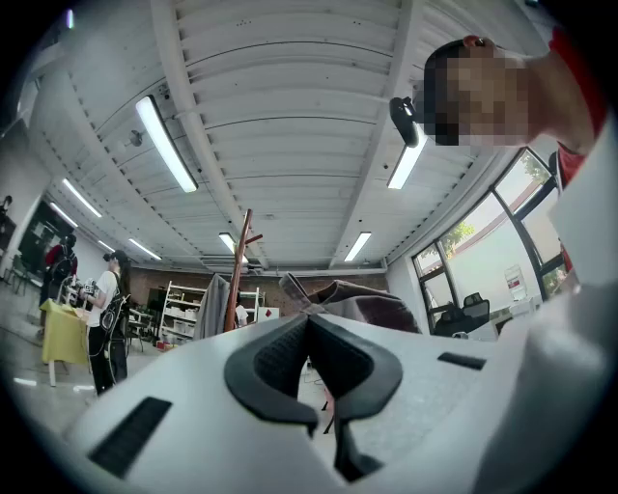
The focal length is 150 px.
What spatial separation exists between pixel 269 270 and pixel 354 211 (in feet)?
10.08

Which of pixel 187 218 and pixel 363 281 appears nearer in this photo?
pixel 187 218

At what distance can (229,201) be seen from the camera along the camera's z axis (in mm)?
1962

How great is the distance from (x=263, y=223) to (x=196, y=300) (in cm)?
307.0

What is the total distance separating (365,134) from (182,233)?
4069 millimetres

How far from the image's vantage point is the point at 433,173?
1.69m

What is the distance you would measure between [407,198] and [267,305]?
4162mm

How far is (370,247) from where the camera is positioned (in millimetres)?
3762

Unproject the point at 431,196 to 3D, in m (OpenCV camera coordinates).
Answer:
(2.208, -0.897, 2.112)

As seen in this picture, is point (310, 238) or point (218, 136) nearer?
point (218, 136)

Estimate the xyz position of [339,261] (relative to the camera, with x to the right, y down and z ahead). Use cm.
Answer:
(88.9, 47.9, 421.2)

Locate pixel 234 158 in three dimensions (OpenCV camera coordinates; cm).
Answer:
(-92.0, -107.1, 151.9)

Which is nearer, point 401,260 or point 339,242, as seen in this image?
point 339,242

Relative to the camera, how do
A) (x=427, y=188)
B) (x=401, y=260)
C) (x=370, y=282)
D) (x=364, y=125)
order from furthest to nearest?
(x=370, y=282)
(x=401, y=260)
(x=427, y=188)
(x=364, y=125)

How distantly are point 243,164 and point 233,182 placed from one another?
0.36 meters

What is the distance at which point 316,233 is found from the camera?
3.06 metres

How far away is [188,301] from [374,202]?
5.26 m

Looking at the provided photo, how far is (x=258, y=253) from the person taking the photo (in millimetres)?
3459

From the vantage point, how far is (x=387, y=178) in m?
1.86

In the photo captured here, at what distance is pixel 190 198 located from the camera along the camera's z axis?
1.99 m

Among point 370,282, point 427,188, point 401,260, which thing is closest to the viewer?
point 427,188

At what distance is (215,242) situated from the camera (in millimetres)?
3254

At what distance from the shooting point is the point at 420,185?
76.11 inches
